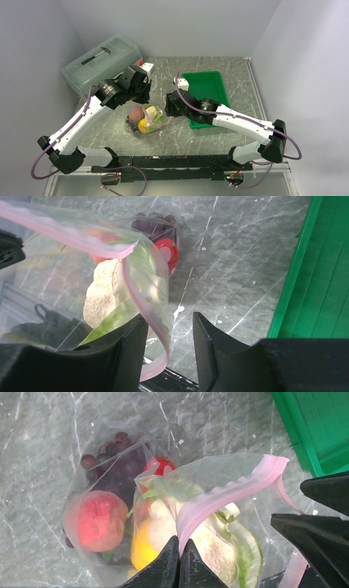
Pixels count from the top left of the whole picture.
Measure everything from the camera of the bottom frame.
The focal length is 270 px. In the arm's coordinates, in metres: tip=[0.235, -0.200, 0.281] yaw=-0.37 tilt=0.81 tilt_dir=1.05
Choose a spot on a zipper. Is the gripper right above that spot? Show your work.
Zipper: pixel (230, 491)
Going straight down, the gripper lands at: (172, 522)
Gap right in the image ≈ 0.024 m
Gap up in the image ≈ 0.029 m
Image right, in the arm's axes = (cos(yaw), sin(yaw)) = (cos(-0.37), sin(-0.37)) = (0.932, -0.362)
Image up, in the arm's axes = (-sin(yaw), cos(yaw)) = (0.362, 0.932)
Move = gap right × image right + gap up × image up = 0.024 × (0.932, -0.362) + 0.029 × (0.362, 0.932) = (0.033, 0.018) m
New position = tip + move = (0.235, -0.200) + (0.033, 0.018) = (0.268, -0.182) m
Length of the move = √(0.033² + 0.018²) = 0.038 m
Lined up (within 0.02 m)? 0.038 ≥ 0.02, so no
